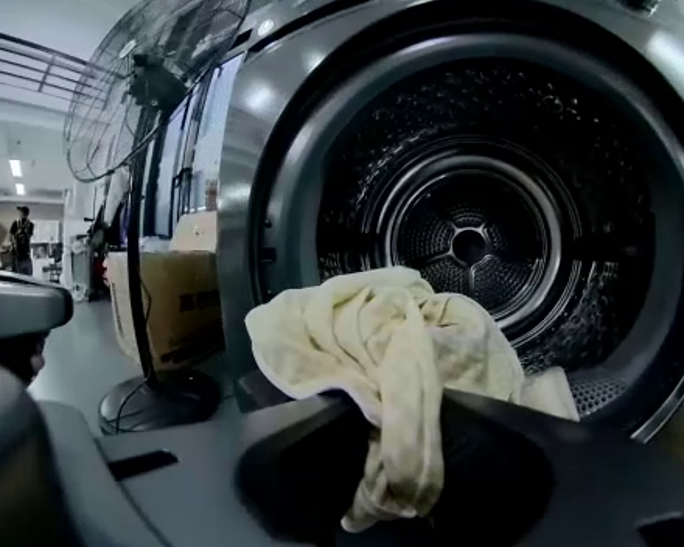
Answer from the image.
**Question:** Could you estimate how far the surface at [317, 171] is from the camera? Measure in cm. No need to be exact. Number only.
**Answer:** 22

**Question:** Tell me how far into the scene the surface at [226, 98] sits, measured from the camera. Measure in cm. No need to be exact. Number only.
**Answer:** 195

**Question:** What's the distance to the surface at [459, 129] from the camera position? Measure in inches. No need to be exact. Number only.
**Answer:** 19

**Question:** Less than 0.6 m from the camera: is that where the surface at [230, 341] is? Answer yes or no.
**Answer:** Yes

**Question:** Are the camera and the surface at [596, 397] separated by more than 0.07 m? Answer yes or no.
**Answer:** Yes

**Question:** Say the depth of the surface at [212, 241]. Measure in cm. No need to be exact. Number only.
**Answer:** 115

